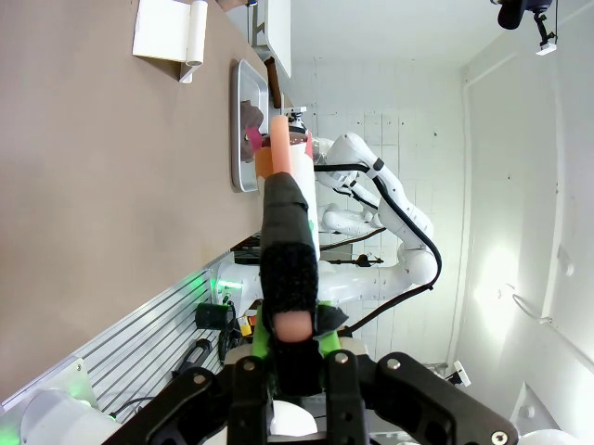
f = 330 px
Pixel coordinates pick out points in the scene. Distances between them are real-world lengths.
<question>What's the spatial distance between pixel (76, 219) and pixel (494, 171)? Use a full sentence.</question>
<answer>Pixel (494, 171) lies at a distance from pixel (76, 219) of about 345.3 centimeters.</answer>
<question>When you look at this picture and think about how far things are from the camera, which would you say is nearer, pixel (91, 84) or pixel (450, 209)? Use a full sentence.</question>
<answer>Of pixel (91, 84) and pixel (450, 209), the one in front from the camera's view is pixel (91, 84).</answer>
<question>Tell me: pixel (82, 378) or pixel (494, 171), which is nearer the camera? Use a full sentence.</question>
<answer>In this photo, of pixel (82, 378) and pixel (494, 171), the one closer to the camera is pixel (82, 378).</answer>
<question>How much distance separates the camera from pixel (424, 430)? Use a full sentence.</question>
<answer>The estimated depth of pixel (424, 430) from the camera is 8.3 centimeters.</answer>
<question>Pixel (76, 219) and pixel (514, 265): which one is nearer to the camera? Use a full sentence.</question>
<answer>Of pixel (76, 219) and pixel (514, 265), the shallower in depth is pixel (76, 219).</answer>
